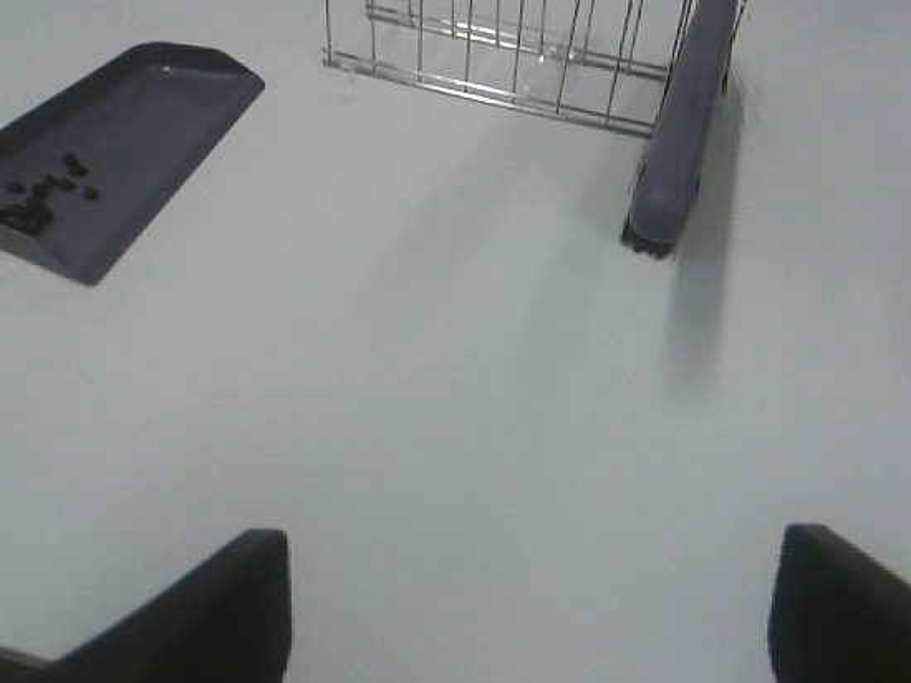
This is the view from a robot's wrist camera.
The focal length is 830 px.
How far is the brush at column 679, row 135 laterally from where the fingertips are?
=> right 3.3 inches
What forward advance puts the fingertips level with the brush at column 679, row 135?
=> 13.5 inches
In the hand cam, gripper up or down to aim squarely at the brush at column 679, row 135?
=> up
